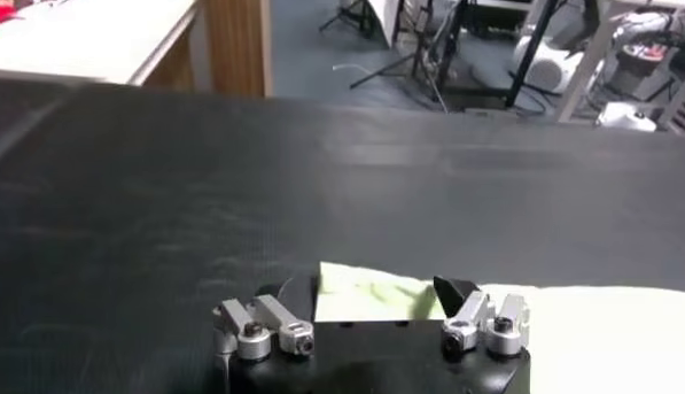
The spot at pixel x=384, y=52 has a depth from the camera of 2.825 metres.
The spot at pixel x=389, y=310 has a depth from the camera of 0.239 metres.
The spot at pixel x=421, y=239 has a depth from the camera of 0.264 metres.
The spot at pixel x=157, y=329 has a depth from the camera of 0.194 metres.
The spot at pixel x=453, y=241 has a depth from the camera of 0.267 metres.
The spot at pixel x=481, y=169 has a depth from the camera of 0.337 metres.
